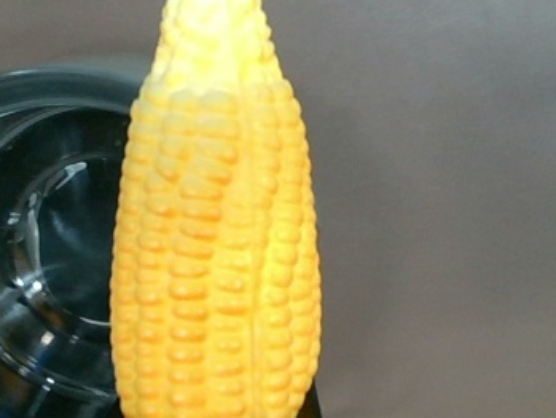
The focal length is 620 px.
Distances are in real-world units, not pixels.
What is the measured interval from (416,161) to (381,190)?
3.1 centimetres

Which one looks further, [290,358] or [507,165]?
[507,165]

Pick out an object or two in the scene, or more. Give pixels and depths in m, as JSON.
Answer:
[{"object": "corn", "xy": [211, 265], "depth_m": 0.114}]

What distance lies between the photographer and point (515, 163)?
0.42 m

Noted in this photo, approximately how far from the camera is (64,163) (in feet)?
1.22

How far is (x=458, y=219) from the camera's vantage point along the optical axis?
43.3 cm

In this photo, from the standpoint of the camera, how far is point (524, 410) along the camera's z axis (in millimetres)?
472

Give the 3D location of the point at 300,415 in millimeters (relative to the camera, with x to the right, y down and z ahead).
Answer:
(5, 44, 134)

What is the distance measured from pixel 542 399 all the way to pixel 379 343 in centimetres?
13.1

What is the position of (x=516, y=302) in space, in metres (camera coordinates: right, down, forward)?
(0.171, 0.066, 0.450)

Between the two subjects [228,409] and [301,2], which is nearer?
[228,409]

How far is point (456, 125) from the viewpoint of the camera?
0.42m

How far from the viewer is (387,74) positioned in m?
0.41

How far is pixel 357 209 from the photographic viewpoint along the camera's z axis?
43.0 centimetres

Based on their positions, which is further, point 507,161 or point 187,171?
point 507,161

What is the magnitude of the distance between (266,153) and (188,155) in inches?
0.58

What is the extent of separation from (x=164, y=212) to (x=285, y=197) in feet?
0.08

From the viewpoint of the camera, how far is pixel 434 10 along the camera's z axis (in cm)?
39.6
